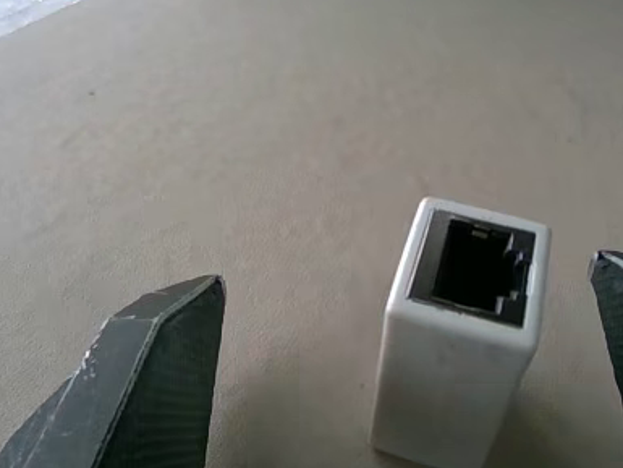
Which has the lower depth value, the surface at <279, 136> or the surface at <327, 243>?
The surface at <327, 243>.
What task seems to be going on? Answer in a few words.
Grasping a small white connector
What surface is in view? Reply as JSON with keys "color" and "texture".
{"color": "beige-grey", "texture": "finely textured"}
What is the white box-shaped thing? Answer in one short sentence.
It is a white Ethernet coupler with a socket in its end.
